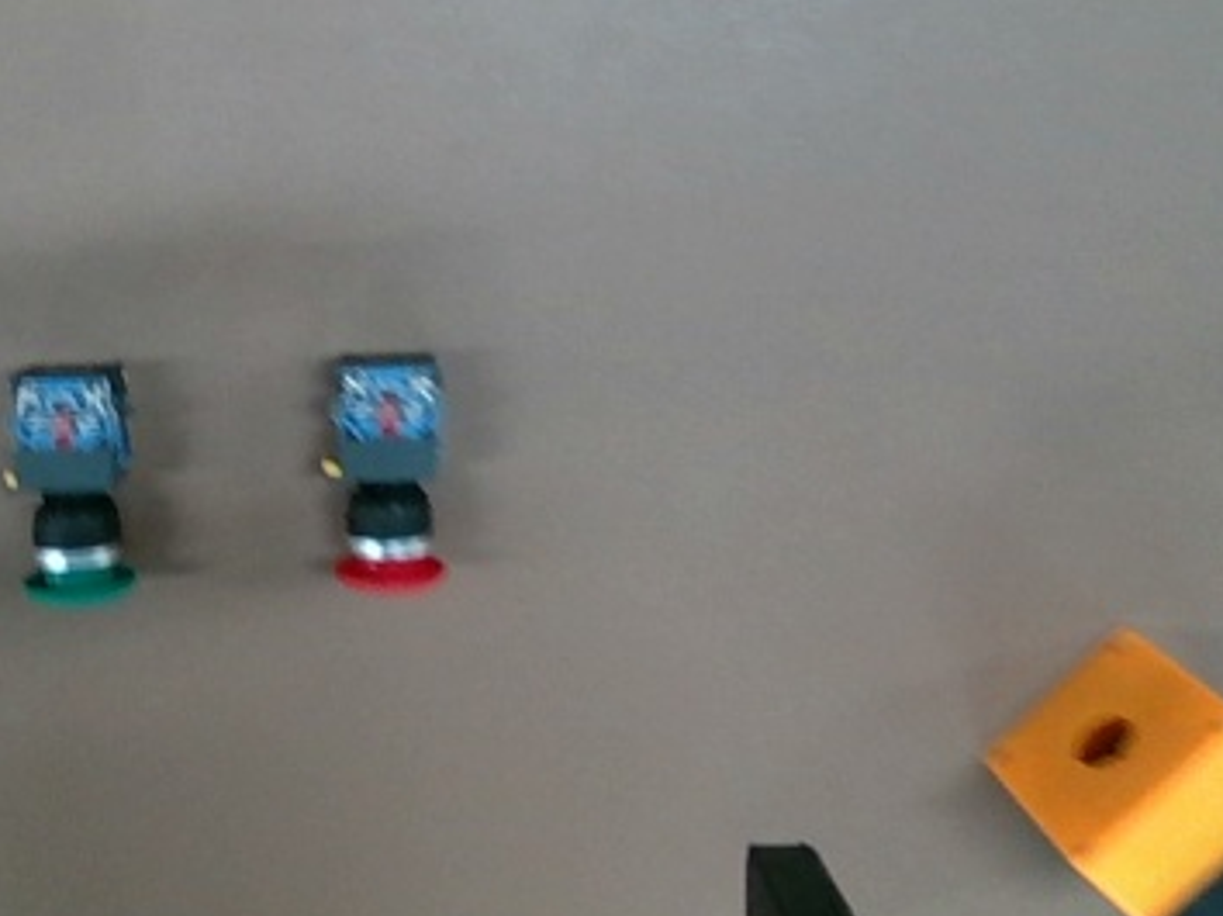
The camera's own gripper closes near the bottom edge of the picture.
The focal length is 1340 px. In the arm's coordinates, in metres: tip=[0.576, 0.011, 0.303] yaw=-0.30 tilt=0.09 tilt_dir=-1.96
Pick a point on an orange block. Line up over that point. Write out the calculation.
Orange block: pixel (1162, 793)
Spot straight below the gripper: (407, 396)
Error right in the image: about 0.238 m
Error up in the image: about -0.124 m
Image right, in the arm's axes = (cos(yaw), sin(yaw)) = (cos(-0.30), sin(-0.30)) = (0.955, -0.296)
Image up, in the arm's axes = (-sin(yaw), cos(yaw)) = (0.296, 0.955)
Move = error right * image right + error up * image up = 0.238 * (0.955, -0.296) + (-0.124) * (0.296, 0.955) = (0.191, -0.189) m
New position = tip + move = (0.576, 0.011) + (0.191, -0.189) = (0.767, -0.178) m
Length of the move = sqrt(0.191^2 + (-0.189)^2) = 0.269 m
Lined up already (within 0.02 m)? 0.269 >= 0.02, so no
